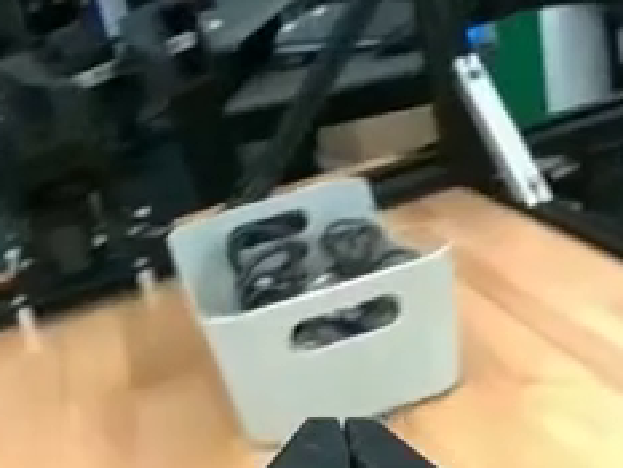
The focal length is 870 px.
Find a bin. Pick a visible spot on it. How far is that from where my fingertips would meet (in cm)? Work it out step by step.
Where the fingertips would meet: pixel (341, 460), depth ≈ 11.0 cm
Bin: pixel (322, 354), depth ≈ 43.4 cm
Forward = object depth - fingertip depth = 43.4 - 11.0 = 32.4 cm
Right of the fingertips ≈ 2.0 cm
Down from the fingertips ≈ 0.3 cm
Straight-line distance = √(forward² + right² + down²) = √(32.4² + 2.0² + 0.3²) = 32.5 cm
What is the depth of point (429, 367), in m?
0.451
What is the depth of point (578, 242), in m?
0.609
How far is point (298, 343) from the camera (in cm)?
43.8
